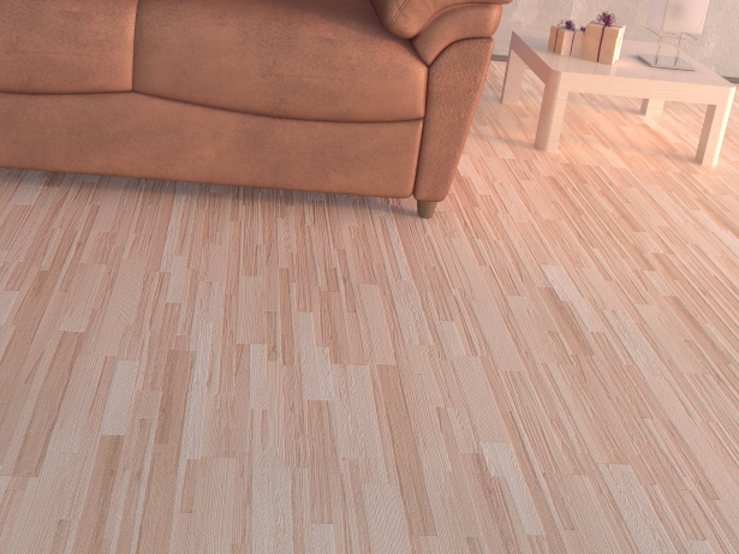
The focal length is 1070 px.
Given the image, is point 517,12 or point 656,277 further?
point 517,12

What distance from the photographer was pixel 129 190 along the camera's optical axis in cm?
241

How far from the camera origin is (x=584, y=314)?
2.11m

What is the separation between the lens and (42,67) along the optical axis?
86.5 inches

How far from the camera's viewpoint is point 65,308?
1.87m

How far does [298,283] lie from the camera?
2.08 meters

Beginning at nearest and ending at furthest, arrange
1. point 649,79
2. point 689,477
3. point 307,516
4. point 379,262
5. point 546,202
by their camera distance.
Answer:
point 307,516 → point 689,477 → point 379,262 → point 546,202 → point 649,79

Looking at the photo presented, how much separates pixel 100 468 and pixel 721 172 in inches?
86.6

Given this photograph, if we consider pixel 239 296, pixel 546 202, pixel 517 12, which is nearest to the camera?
pixel 239 296

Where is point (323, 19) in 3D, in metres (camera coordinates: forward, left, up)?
(2.27, 0.10, 0.55)

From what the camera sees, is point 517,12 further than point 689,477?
Yes

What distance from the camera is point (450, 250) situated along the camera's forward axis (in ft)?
7.61

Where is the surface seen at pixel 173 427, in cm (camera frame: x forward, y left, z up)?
(159, 29, -22)

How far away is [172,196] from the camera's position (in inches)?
94.9

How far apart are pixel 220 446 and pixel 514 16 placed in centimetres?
287

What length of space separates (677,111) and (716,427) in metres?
2.13

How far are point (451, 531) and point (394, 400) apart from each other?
12.7 inches

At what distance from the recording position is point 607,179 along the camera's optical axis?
290cm

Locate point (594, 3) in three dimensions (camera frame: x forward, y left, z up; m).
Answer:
(4.03, -0.86, 1.05)

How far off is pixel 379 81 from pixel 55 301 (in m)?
0.83

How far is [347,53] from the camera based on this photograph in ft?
7.38

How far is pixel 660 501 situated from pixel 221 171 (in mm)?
1217

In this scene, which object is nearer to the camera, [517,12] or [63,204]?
[63,204]
